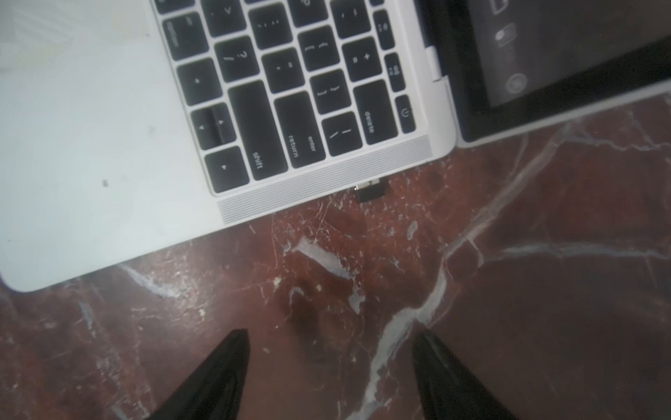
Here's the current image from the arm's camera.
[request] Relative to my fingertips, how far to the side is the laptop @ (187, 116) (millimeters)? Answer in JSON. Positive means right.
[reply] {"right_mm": -66}
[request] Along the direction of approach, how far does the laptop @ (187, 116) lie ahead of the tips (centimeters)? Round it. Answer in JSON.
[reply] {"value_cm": 5}
